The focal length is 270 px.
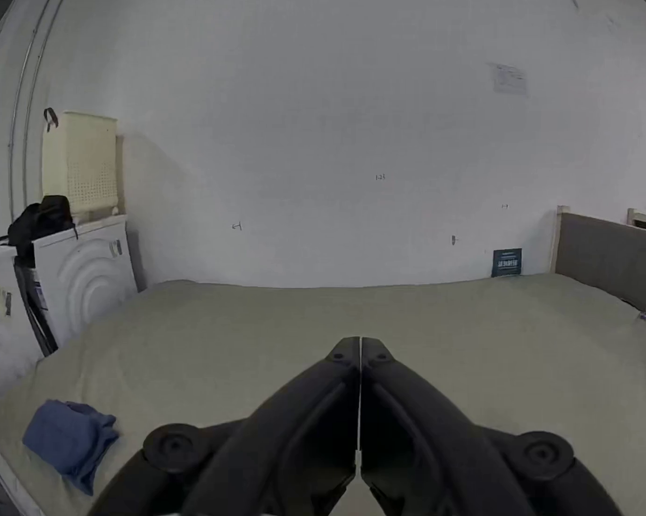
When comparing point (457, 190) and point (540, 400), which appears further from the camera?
point (457, 190)

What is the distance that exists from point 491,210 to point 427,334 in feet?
2.328

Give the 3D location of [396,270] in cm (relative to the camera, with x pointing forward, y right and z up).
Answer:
(112.9, 32.1, -6.0)

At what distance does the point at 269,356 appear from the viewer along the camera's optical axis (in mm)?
658

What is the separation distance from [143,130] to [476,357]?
5.412 ft

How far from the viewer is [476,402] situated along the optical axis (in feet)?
1.402

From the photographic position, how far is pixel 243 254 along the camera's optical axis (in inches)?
46.07

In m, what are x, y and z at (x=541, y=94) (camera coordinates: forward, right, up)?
(0.820, 1.061, 0.803)

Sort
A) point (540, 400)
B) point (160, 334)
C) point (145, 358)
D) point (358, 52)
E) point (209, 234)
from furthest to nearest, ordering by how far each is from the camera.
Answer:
1. point (209, 234)
2. point (358, 52)
3. point (160, 334)
4. point (145, 358)
5. point (540, 400)

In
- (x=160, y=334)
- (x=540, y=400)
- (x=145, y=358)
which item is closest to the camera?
(x=540, y=400)

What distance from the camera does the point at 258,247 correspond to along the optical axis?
115.5cm

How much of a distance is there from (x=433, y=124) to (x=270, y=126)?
693 mm

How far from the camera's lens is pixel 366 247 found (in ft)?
3.649

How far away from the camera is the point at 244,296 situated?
3.430 ft

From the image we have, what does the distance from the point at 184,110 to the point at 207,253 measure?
26.72 inches

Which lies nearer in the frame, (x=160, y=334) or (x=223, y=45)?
(x=160, y=334)

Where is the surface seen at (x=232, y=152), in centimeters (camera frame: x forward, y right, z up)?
(105.1, -40.4, 44.1)

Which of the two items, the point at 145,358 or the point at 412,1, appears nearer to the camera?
the point at 145,358

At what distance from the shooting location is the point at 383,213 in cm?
106.7

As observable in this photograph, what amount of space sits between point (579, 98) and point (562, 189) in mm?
582

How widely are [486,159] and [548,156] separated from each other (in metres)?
0.395

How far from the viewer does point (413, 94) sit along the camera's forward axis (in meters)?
0.914

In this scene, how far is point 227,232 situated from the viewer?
115.0 cm
